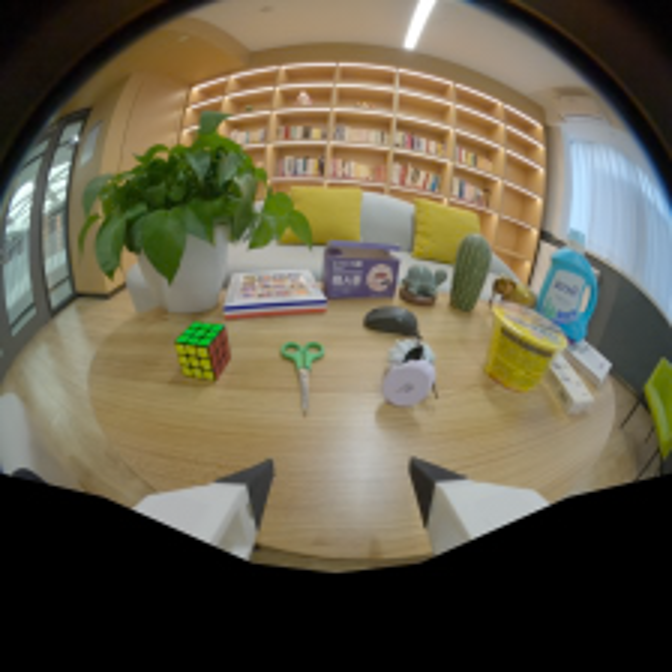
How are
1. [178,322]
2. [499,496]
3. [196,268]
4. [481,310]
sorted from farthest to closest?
1. [481,310]
2. [178,322]
3. [196,268]
4. [499,496]

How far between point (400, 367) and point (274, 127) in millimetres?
2639

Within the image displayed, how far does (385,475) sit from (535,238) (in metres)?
3.071

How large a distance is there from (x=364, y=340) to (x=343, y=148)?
2.538 m

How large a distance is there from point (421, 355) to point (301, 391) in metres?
0.147

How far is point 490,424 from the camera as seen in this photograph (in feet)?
0.885

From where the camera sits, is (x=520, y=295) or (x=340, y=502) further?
(x=520, y=295)

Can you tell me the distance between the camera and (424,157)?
192.1cm

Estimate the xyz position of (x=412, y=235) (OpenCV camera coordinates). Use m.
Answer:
(0.422, -0.567, 1.333)

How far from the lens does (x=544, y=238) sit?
6.705ft

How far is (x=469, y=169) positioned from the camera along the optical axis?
1891mm

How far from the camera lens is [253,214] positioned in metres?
0.381

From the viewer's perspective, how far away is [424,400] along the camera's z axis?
0.307 m

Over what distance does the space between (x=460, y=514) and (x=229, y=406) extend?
0.875 ft

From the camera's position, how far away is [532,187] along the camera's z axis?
193.4 cm

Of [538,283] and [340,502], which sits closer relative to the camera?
[340,502]

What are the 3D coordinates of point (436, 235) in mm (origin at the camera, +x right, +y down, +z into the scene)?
(521, -532, 1220)

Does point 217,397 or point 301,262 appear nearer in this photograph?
point 217,397

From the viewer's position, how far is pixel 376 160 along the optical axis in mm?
2172

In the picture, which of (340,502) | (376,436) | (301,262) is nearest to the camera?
(340,502)

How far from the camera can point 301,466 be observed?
0.724ft

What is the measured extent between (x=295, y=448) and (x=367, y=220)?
1.325 meters

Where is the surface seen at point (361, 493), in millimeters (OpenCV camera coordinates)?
(22, 136, 200)
